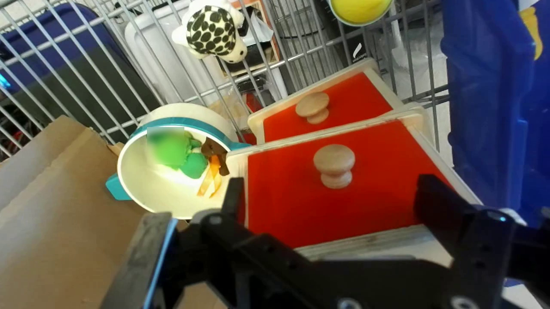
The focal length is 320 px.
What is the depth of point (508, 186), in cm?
24.6
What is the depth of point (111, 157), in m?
0.367
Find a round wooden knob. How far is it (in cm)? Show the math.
Location: (335, 156)
Edges: (334, 144), (334, 188)
Size in the image = 188 - 144 = 44 px
Actual size ≈ 2.8 cm
Distance = focal length · actual size / size in the image = 320 · 2.8 / 44 = 20.4 cm
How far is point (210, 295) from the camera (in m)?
0.445
